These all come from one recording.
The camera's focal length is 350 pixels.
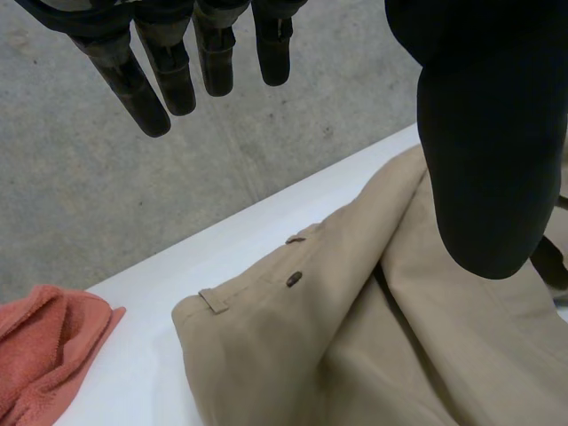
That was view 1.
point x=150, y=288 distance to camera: 515 mm
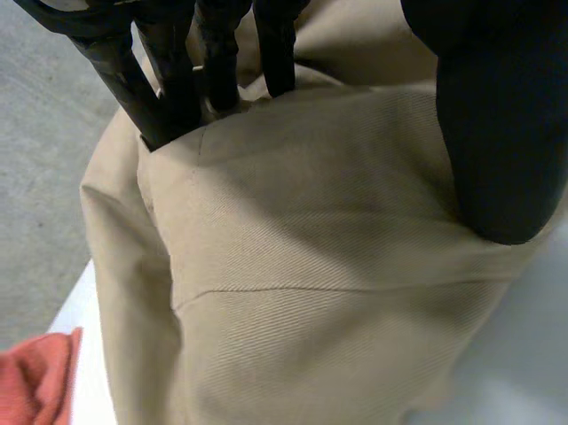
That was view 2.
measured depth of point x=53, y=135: 600 mm
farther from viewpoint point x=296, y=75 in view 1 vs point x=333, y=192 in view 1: point x=296, y=75 in view 1
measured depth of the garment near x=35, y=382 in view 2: 393 mm
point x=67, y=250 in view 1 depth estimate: 623 mm
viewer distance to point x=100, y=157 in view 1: 613 mm
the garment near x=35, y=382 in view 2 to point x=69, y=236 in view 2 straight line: 308 mm
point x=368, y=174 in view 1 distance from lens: 645 mm
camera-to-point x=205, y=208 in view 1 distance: 707 mm
